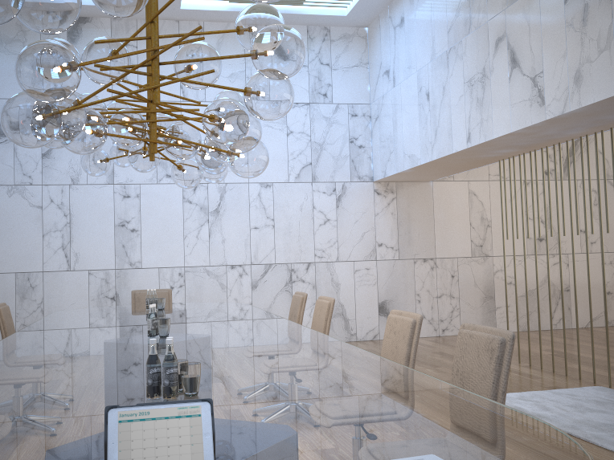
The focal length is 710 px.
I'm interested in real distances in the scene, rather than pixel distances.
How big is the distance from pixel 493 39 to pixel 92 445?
6502 mm

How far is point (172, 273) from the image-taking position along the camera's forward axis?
10.6 m

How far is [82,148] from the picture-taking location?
406cm

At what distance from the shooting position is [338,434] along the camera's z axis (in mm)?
1978

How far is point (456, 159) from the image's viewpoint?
29.4ft

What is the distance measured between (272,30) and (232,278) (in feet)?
24.6

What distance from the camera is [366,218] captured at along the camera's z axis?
11.3m

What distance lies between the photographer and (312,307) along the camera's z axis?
36.2 feet

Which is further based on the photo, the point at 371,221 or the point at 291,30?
the point at 371,221

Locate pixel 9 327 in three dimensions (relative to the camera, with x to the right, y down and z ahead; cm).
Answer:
(-275, 91, 658)

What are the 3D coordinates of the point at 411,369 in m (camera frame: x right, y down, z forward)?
(0.44, 0.60, 3.05)

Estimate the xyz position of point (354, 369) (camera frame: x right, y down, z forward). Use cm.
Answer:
(21, 61, 310)

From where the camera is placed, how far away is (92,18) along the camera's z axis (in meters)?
10.5

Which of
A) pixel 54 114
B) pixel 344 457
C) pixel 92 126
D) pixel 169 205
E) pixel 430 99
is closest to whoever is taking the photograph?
pixel 344 457

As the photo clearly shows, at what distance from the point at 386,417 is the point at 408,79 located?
26.5 ft

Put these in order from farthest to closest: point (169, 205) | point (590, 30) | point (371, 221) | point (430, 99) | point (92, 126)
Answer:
point (371, 221) > point (169, 205) > point (430, 99) > point (590, 30) > point (92, 126)

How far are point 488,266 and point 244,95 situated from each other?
8.57 metres

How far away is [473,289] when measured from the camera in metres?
11.6

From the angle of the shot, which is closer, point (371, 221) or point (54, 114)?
point (54, 114)

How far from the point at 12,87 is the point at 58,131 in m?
7.46

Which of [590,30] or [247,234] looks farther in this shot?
[247,234]

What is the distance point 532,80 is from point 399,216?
4.93 m

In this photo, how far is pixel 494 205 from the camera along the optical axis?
11.8m
